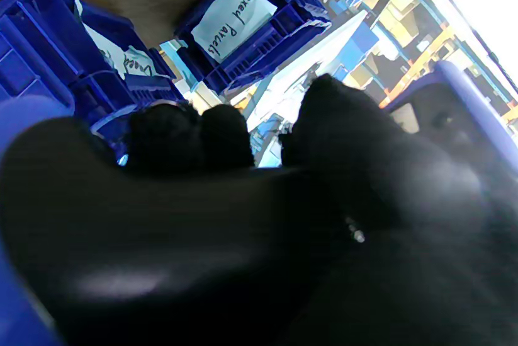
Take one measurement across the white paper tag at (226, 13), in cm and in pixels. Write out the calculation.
Actual span ≈ 7.9 cm
Edge pixels: (215, 0), (247, 38)
Span in the image = √((247 - 215)² + (38 - 0)²) = 50 px
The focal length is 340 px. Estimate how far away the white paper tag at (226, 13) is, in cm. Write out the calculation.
Depth = focal length · actual span / span in the image = 340 · 7.9 / 50 = 53.7 cm
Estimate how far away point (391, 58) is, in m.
1.044
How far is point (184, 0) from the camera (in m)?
0.534
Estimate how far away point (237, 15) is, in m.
0.539
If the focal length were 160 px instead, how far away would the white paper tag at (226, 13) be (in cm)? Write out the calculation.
Depth = focal length · actual span / span in the image = 160 · 7.9 / 50 = 25.3 cm
